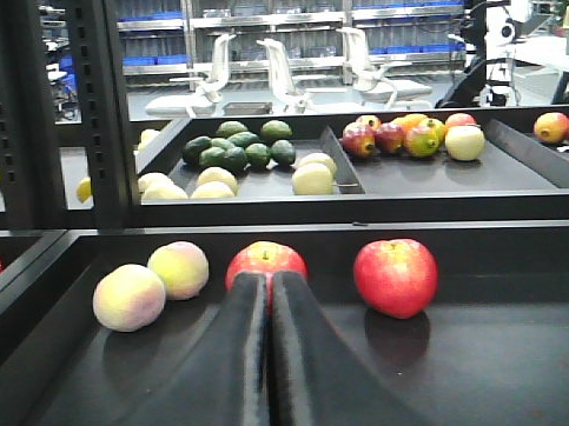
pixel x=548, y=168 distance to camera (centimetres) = 120.8
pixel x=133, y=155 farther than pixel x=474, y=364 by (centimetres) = 26.6
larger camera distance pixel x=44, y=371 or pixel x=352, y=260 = pixel x=352, y=260
